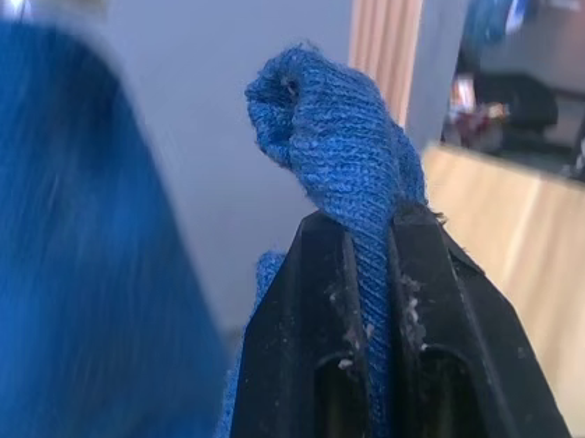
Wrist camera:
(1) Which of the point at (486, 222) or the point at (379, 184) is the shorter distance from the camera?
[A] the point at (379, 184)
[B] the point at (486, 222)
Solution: A
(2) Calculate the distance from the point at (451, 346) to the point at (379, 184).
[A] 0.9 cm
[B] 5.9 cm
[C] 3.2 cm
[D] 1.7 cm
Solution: C
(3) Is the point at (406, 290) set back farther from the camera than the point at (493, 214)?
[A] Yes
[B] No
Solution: B
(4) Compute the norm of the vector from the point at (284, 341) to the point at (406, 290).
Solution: 1.7 cm.
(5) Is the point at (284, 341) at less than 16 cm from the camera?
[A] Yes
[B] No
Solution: A
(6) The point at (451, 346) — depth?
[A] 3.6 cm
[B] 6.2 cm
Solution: B
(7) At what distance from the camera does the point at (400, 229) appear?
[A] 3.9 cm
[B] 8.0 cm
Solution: B
